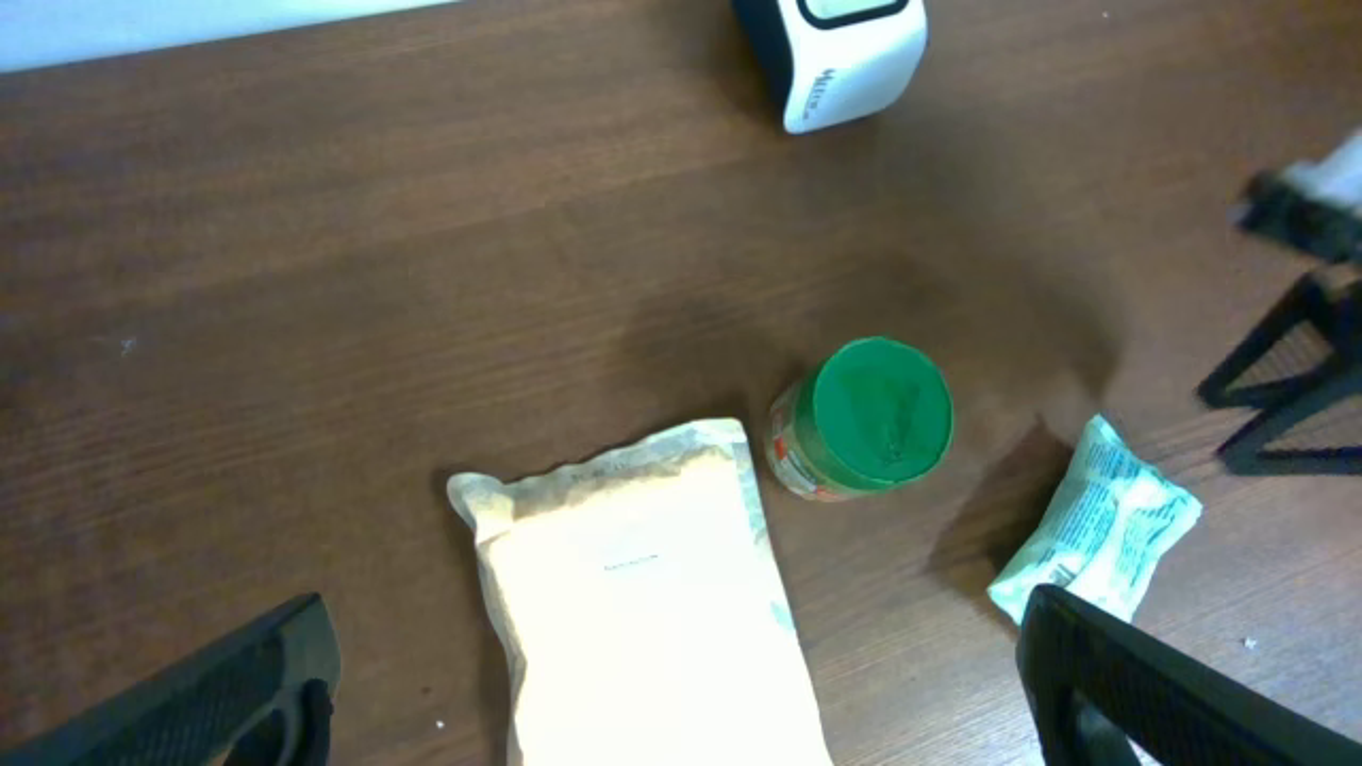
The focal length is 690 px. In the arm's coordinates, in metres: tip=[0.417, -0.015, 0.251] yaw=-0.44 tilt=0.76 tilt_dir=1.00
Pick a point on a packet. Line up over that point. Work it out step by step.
Packet: pixel (1118, 513)
Going straight down, the gripper lands at: (611, 603)
Offset right in the image ~ 0.259 m
Offset up in the image ~ 0.047 m
Image right, in the arm's axes = (cos(yaw), sin(yaw)) = (cos(-0.44), sin(-0.44)) = (0.905, -0.426)
Image up, in the arm's axes = (-sin(yaw), cos(yaw)) = (0.426, 0.905)
Move = offset right * image right + offset up * image up = 0.259 * (0.905, -0.426) + 0.047 * (0.426, 0.905) = (0.254, -0.068) m
New position = tip + move = (0.417, -0.015) + (0.254, -0.068) = (0.671, -0.083) m
Length of the move = sqrt(0.254**2 + (-0.068)**2) = 0.263 m
Already lined up (within 0.02 m)? 0.263 >= 0.02, so no
